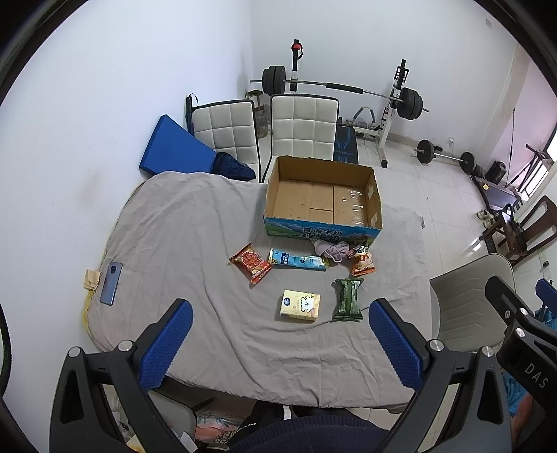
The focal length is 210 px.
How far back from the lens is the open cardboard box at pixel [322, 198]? 632 mm
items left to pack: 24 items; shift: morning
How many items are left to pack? There are 24 items left to pack.
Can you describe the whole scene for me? A table covered with a cloth stands in a room with pale walls, with an open cardboard box and several small packets on it. Chairs and weightlifting equipment are around and behind the table. Black and blue gripper parts show at the bottom edge of the view.
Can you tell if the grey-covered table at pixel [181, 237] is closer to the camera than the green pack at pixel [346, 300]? Nope
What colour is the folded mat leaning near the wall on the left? The mat is blue.
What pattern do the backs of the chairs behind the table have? They have a quilted grid pattern of squares.
